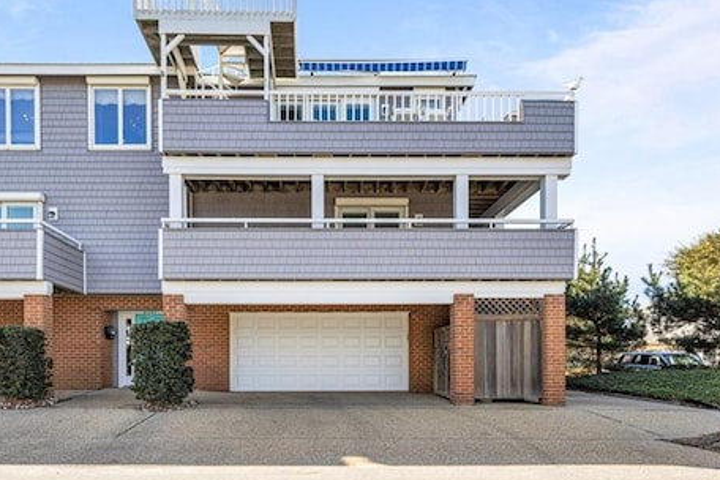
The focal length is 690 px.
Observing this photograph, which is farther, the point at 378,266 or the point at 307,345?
the point at 307,345

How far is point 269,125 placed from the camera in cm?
1446

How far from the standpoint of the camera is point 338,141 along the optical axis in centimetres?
1458

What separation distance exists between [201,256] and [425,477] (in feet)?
24.9

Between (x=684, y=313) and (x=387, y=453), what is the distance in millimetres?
14910

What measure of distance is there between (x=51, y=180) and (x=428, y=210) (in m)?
9.28

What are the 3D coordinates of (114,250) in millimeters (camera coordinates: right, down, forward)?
(-5842, 244, 16184)

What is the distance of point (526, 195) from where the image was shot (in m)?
17.0

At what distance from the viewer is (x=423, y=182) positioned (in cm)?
1669

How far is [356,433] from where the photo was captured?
427 inches

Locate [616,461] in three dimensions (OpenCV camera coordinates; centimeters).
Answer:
(328, 284, 916)

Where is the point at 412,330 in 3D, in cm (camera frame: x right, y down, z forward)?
(130, 225, 1737)

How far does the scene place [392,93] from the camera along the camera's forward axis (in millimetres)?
14901

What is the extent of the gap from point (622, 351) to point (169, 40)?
16.6 m

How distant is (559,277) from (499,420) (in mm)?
3682

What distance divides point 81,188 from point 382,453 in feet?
34.5

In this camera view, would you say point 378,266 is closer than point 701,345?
Yes

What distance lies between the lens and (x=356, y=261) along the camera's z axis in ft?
47.1

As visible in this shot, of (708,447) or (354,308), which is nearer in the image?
(708,447)

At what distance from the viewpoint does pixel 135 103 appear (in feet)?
53.5

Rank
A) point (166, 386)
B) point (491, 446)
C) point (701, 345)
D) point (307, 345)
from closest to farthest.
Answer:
point (491, 446), point (166, 386), point (307, 345), point (701, 345)

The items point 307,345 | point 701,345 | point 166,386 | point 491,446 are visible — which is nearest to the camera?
point 491,446

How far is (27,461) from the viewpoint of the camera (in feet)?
27.8
